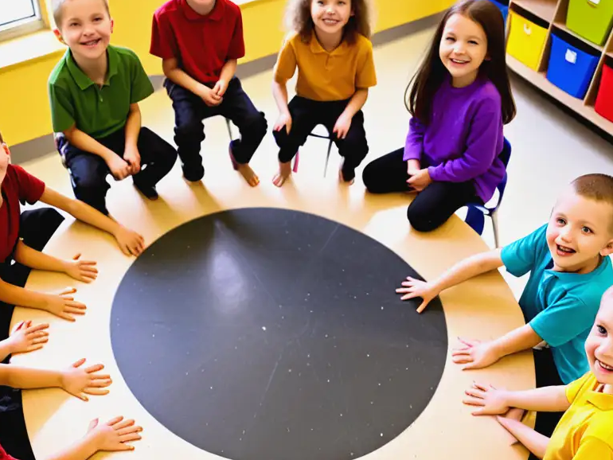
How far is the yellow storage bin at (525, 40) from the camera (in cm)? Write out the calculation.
Opposite edges: (512, 10), (538, 70)
Actual span ≈ 40.3 cm
Span in the image = √((538 - 512)² + (70 - 10)²) = 65 px
Focal length ≈ 710 px
Distance = focal length · actual span / span in the image = 710 · 40.3 / 65 = 440.2 cm
